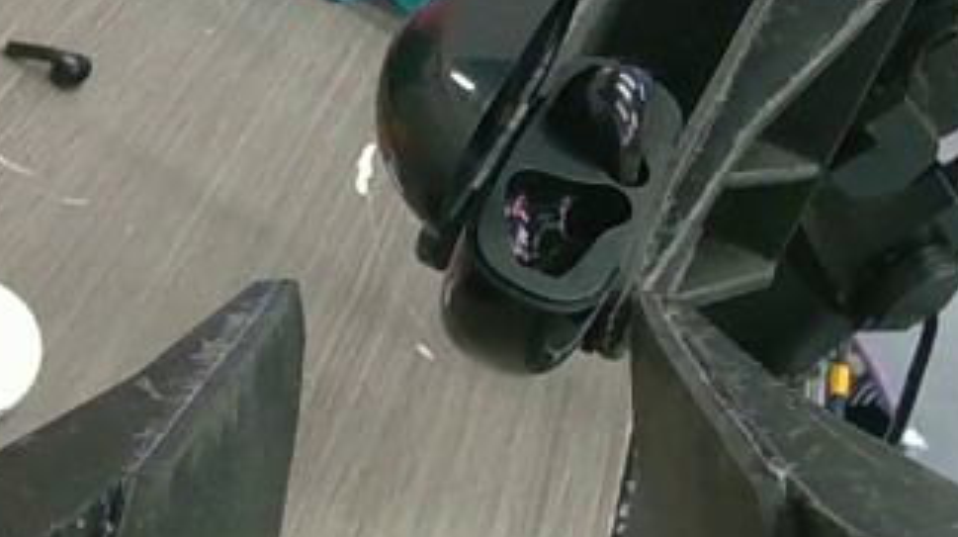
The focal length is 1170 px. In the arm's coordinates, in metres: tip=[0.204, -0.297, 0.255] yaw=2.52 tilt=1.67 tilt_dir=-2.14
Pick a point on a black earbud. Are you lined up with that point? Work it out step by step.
Black earbud: at (72, 69)
Going straight down, the gripper lands at: (460, 308)
Error right in the picture ≈ -0.063 m
Error up in the picture ≈ 0.254 m
Picture right, in the arm's axes = (cos(yaw), sin(yaw)) = (cos(2.52), sin(2.52)) = (-0.813, 0.582)
Picture up, in the arm's axes = (-sin(yaw), cos(yaw)) = (-0.582, -0.813)
Move = error right × picture right + error up × picture up = -0.063 × (-0.813, 0.582) + 0.254 × (-0.582, -0.813) = (-0.097, -0.243) m
Target = tip + move = (0.204, -0.297) + (-0.097, -0.243) = (0.107, -0.540) m
Distance to move = √((-0.097)² + (-0.243)²) = 0.262 m
Lined up (within 0.02 m)? 0.262 ≥ 0.02, so no
